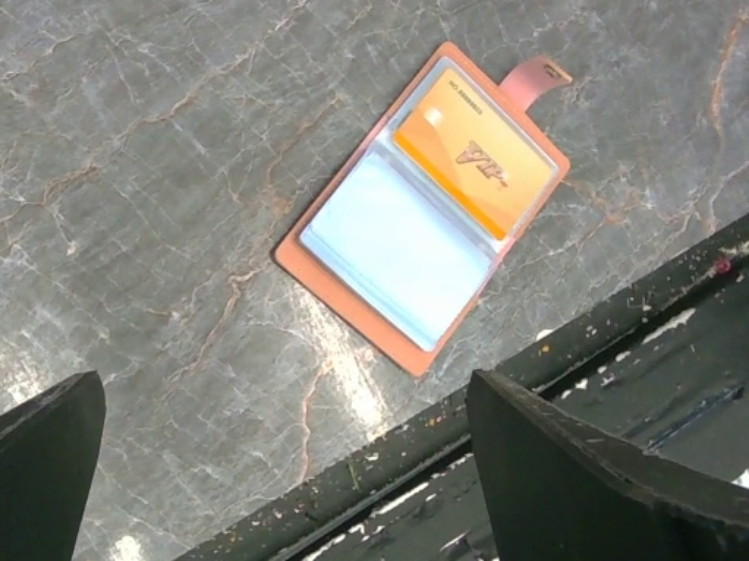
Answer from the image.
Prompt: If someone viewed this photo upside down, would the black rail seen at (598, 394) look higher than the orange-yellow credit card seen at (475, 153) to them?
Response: Yes.

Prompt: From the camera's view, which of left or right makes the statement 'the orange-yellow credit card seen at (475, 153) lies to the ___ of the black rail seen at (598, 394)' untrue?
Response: Right.

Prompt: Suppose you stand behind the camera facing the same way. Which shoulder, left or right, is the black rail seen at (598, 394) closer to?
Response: Right.

